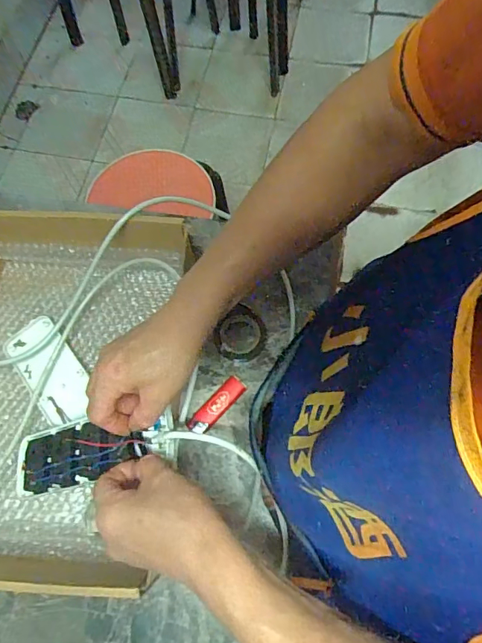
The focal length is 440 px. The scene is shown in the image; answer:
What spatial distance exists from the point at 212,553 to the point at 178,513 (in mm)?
37

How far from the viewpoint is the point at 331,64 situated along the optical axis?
169.9 centimetres

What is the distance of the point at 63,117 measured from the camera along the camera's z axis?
5.262 ft

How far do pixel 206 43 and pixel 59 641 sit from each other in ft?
6.066

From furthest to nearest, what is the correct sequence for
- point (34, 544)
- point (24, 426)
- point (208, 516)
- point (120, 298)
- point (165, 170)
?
point (165, 170), point (120, 298), point (24, 426), point (34, 544), point (208, 516)

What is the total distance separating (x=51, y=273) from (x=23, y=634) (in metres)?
0.401

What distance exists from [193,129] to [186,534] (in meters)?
1.463

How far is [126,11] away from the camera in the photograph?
1479 mm

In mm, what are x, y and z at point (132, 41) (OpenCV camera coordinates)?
(-405, -1051, 1627)

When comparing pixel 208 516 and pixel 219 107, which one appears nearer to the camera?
pixel 208 516

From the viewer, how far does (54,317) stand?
550 millimetres

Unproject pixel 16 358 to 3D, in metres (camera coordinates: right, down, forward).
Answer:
(-0.274, 0.045, 0.540)

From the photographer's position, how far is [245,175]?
1555mm

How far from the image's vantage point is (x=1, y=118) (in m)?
1.547

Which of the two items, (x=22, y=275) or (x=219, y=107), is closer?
(x=22, y=275)

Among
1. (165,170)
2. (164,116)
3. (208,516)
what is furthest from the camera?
(164,116)

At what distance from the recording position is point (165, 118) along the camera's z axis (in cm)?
148.7

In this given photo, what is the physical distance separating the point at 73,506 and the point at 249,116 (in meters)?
1.428

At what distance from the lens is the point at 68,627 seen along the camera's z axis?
1.528ft

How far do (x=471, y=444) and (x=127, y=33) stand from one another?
6.196ft

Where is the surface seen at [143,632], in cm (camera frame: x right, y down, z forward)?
(-9.9, 31.6, 46.2)

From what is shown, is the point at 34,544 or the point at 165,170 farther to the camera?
the point at 165,170

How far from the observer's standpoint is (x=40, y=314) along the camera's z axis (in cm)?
55.5
